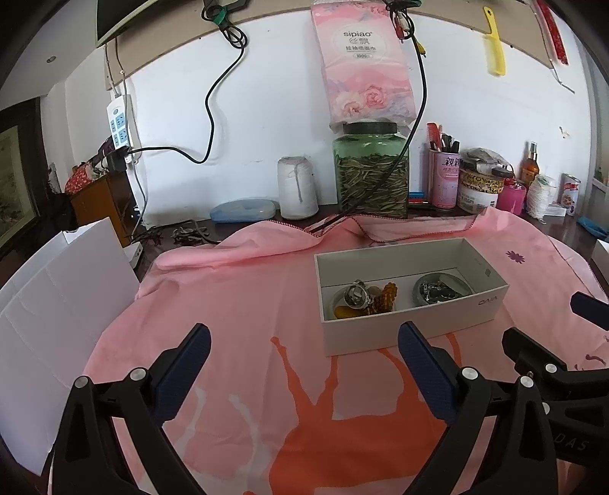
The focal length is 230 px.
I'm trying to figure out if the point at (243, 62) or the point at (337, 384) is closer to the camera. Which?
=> point at (337, 384)
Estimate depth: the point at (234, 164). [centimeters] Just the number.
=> 45.7
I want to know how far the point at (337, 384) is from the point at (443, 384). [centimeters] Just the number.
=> 12.2
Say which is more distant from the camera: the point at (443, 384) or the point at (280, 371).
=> point at (280, 371)
